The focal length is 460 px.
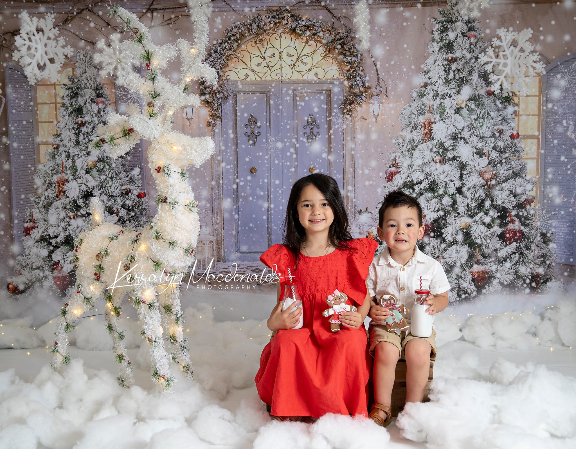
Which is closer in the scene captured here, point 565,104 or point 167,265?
point 167,265

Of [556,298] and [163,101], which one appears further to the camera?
[556,298]

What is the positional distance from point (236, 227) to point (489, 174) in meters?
2.45

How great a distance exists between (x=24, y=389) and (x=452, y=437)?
93.1 inches

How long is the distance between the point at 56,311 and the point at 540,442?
12.8 feet

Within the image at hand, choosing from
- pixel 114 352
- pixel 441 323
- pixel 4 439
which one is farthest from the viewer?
pixel 441 323

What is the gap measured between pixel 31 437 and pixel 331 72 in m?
3.80

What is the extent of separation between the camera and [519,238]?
4.14 metres

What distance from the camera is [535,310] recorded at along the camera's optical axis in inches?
167

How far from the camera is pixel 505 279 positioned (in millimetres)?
4223

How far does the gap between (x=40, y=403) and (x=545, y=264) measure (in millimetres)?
4168

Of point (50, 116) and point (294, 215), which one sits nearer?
point (294, 215)

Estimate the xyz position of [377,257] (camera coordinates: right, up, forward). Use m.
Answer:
(0.53, -0.20, 2.76)

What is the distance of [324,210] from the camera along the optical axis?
8.28ft

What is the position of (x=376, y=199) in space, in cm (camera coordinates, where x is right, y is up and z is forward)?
(87, 24, 452)

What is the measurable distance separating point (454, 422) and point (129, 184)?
333cm

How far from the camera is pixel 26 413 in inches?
96.7

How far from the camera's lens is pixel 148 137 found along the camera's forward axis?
98.0 inches

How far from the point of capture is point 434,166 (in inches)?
162

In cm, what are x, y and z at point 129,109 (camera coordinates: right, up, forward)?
(-90, 65, 261)

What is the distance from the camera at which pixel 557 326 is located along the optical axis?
3.89m

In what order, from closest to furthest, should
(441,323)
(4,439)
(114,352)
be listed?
1. (4,439)
2. (114,352)
3. (441,323)

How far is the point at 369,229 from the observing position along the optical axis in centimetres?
451
